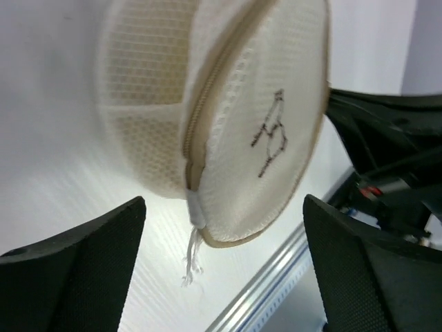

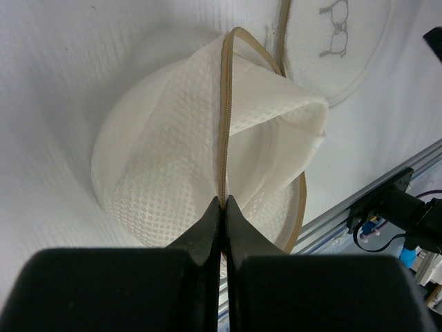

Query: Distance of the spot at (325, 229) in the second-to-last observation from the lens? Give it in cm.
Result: Around 11.5cm
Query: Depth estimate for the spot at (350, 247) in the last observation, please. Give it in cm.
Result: Around 55.2cm
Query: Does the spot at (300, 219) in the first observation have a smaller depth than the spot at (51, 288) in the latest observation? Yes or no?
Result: No
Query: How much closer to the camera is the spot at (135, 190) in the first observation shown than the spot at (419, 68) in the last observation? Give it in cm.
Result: 18.9cm
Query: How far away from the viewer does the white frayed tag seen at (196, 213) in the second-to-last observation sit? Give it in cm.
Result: Around 14.2cm
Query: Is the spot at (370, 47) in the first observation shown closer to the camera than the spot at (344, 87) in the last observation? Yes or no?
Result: No
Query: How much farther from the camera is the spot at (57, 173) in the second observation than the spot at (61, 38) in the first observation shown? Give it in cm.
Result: 2.8cm
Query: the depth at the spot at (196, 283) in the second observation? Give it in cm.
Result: Around 4.8cm
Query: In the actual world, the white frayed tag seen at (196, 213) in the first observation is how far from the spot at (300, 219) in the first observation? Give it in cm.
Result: Around 33.1cm
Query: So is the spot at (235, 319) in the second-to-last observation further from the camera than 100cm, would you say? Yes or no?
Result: No
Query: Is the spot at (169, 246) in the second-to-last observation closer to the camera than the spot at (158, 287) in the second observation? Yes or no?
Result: No
